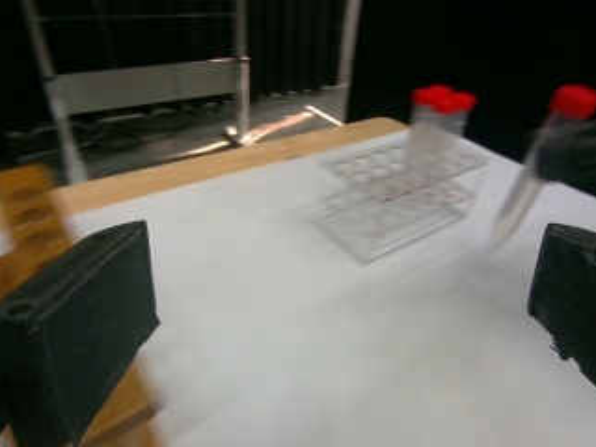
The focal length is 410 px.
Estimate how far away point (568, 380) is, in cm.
28.5
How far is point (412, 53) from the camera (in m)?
1.428
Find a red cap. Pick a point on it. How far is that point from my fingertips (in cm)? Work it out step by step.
Where the fingertips would meet: at (338, 251), depth ≈ 11.4 cm
Red cap: at (576, 99), depth ≈ 22.3 cm
Forward = object depth - fingertip depth = 22.3 - 11.4 = 10.9 cm
Right of the fingertips ≈ 14.2 cm
Down from the fingertips ≈ -7.7 cm
Distance = √(forward² + right² + down²) = √(10.9² + 14.2² + (-7.7)²) = 19.5 cm
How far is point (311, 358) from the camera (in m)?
0.286
